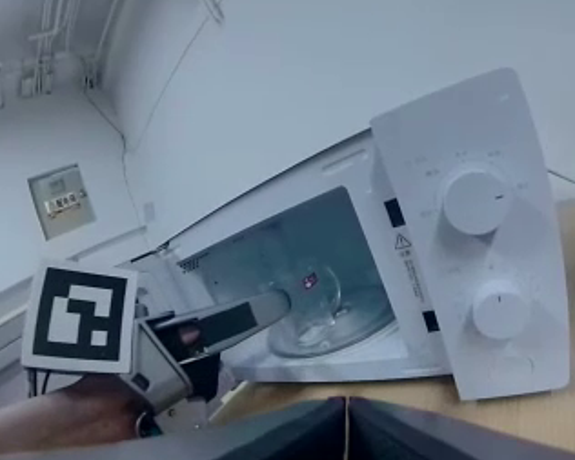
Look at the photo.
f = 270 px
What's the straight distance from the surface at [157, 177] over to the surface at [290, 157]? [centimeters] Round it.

149

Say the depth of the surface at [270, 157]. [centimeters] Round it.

133

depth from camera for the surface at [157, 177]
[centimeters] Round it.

226

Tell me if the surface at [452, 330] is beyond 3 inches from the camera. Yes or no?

yes

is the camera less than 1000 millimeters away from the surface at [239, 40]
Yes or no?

no

